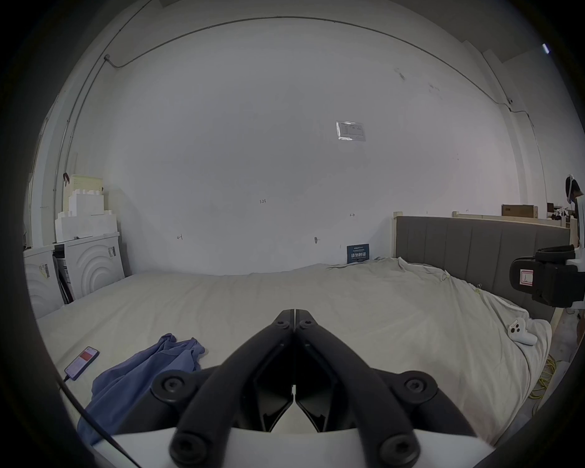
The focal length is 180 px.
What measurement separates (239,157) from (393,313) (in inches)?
48.19

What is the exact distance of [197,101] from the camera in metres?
1.025

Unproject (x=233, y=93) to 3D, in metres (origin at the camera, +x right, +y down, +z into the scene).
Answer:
(-0.464, -1.088, 1.043)

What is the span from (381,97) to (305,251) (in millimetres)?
1467

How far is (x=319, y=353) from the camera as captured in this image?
0.066 meters

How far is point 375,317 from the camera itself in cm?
50.1

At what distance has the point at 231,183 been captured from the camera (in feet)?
3.687

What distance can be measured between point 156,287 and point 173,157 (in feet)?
3.050

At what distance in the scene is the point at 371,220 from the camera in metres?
1.206

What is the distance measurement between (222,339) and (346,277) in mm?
672

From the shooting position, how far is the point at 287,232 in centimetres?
117.8

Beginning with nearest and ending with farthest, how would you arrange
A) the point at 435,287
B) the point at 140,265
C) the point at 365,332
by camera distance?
1. the point at 365,332
2. the point at 435,287
3. the point at 140,265

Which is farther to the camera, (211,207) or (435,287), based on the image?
(211,207)

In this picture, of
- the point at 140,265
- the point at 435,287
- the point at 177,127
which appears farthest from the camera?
the point at 140,265

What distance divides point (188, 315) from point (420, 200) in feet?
5.639

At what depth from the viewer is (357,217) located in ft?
3.933

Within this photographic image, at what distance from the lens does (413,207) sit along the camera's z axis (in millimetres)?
1220

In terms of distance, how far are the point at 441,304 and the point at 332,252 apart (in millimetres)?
811

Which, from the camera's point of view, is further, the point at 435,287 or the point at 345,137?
the point at 345,137

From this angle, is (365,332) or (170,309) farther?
(170,309)

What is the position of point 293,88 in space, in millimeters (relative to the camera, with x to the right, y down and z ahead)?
(1, -1122, 1065)

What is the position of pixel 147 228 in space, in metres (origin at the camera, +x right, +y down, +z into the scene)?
(-1.156, -0.047, 1.105)

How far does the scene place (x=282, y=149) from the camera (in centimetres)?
112.1
